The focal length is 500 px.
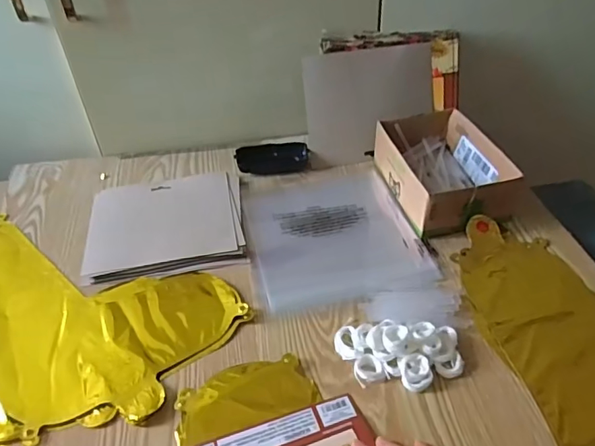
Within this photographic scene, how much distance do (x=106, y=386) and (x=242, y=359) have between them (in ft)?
0.45

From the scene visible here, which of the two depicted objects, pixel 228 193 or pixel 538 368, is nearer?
pixel 538 368

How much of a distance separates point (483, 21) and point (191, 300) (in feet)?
2.07

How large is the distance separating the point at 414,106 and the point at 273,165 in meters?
0.24

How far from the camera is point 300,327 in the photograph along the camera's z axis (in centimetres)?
54.1

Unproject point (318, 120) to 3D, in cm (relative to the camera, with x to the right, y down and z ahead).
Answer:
(3.1, -15.7, 76.3)

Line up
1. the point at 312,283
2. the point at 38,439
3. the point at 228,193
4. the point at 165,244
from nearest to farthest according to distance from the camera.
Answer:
1. the point at 38,439
2. the point at 312,283
3. the point at 165,244
4. the point at 228,193

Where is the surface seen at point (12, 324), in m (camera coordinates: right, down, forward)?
(-0.328, 0.116, 0.557)

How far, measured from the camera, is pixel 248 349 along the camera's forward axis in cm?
52.0

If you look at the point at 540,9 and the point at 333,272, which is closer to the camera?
the point at 333,272

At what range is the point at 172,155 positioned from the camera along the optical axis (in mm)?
819

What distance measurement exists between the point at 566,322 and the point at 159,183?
1.853ft

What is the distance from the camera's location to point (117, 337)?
0.53 metres

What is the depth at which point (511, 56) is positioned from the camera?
821 mm

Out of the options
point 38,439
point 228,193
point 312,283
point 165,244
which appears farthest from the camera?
point 228,193

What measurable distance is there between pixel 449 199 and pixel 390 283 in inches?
5.20

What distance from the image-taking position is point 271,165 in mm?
778

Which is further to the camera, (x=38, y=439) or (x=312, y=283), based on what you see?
(x=312, y=283)

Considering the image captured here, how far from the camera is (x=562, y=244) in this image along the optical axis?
63.0cm

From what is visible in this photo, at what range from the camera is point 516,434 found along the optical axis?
0.45 meters

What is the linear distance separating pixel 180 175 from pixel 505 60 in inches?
21.99

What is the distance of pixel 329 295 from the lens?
57.7 cm

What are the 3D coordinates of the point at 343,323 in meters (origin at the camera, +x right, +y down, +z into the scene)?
(0.049, 0.109, 0.542)
